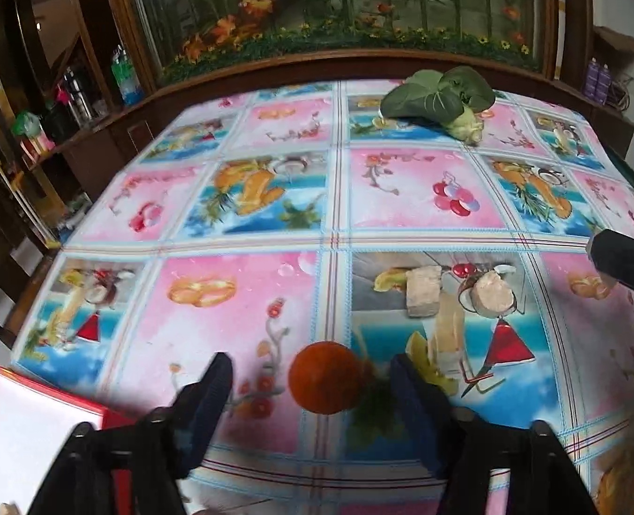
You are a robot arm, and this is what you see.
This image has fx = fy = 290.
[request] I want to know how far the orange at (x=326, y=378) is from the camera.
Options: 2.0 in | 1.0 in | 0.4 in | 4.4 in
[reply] 4.4 in
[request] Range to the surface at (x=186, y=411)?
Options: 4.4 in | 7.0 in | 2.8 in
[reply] 2.8 in
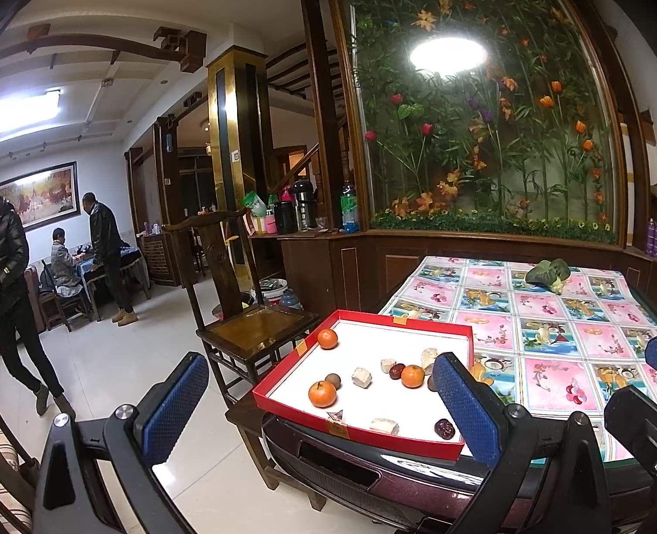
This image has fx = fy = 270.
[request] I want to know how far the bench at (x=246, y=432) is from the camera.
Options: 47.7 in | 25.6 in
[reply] 25.6 in
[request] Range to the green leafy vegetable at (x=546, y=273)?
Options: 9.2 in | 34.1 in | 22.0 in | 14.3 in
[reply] 22.0 in
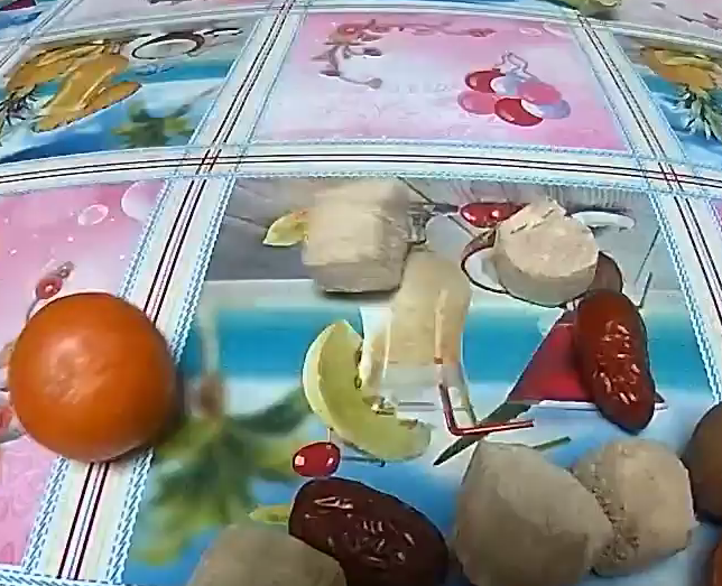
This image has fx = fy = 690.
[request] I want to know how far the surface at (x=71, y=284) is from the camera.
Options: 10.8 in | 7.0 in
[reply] 7.0 in
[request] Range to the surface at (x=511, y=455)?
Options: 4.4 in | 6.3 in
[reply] 4.4 in
